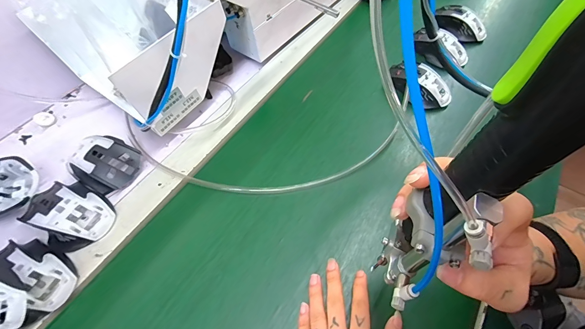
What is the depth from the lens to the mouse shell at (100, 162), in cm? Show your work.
Opposite edges: (80, 143), (135, 179)
Real size parallel to the image plane ≈ 9.1 cm
Apparent size = √((135 - 80)² + (179 - 143)²) = 66 px
Focal length ≈ 300 px
Distance from the camera = focal length · real size / apparent size = 300 · 9.1 / 66 = 41.4 cm
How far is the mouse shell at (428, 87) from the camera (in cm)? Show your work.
Opposite edges: (389, 72), (451, 96)
Real size parallel to the image plane ≈ 11.5 cm
Apparent size = √((451 - 389)² + (96 - 72)²) = 66 px
Distance from the camera = focal length · real size / apparent size = 300 · 11.5 / 66 = 52.3 cm
